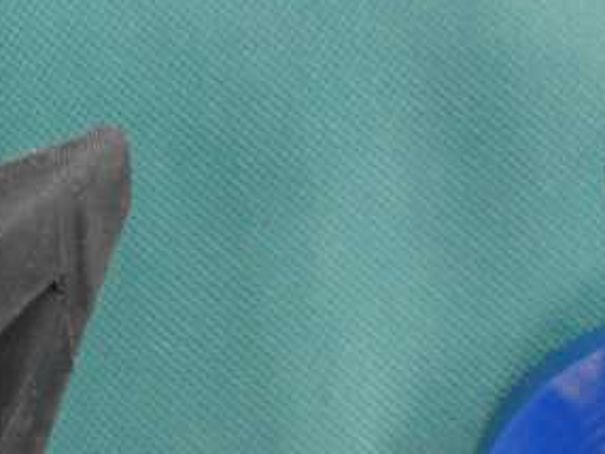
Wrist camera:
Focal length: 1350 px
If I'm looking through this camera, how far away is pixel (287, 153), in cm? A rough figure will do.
23

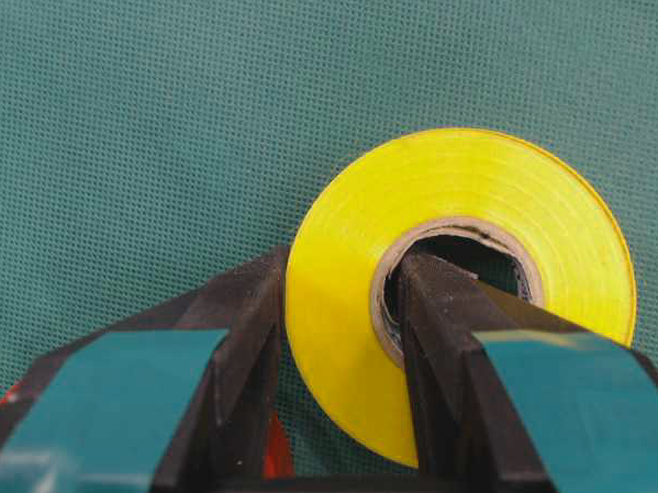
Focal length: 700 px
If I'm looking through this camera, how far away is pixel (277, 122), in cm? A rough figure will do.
16

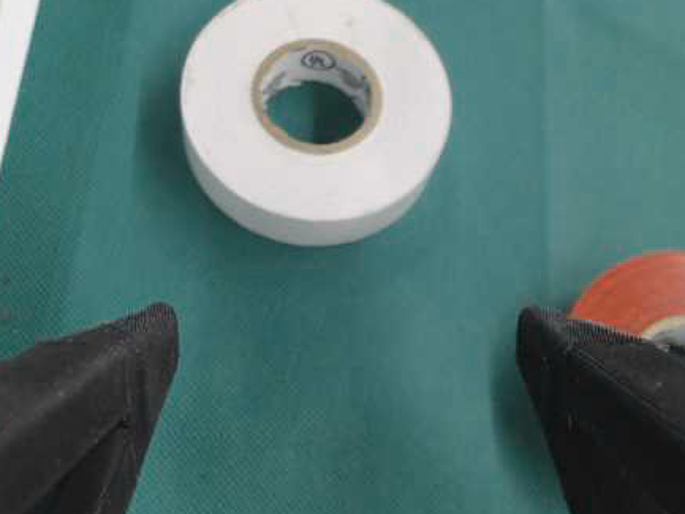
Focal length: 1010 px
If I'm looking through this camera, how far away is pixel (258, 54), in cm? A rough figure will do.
28

